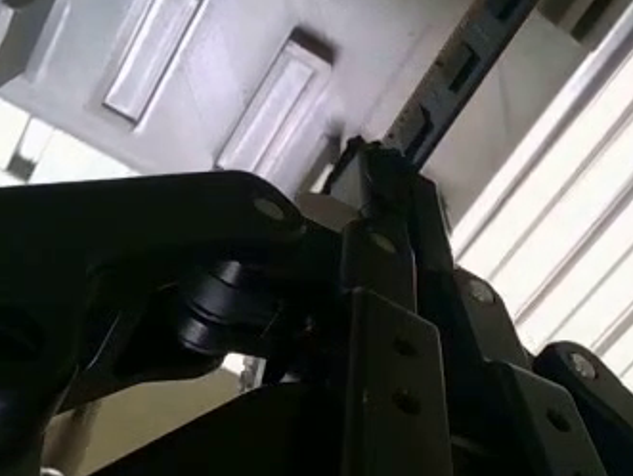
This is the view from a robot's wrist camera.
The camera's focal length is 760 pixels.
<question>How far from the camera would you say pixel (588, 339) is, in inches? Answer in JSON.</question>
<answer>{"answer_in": 12.3}</answer>
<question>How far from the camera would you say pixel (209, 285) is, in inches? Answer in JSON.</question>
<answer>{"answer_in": 4.1}</answer>
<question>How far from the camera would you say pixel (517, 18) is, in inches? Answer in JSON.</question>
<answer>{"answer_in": 6.0}</answer>
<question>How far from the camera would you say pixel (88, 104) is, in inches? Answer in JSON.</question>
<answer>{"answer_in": 10.2}</answer>
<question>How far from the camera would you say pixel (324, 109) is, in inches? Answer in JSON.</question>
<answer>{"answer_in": 10.3}</answer>
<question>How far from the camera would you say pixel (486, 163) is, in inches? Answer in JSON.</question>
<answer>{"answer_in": 10.7}</answer>
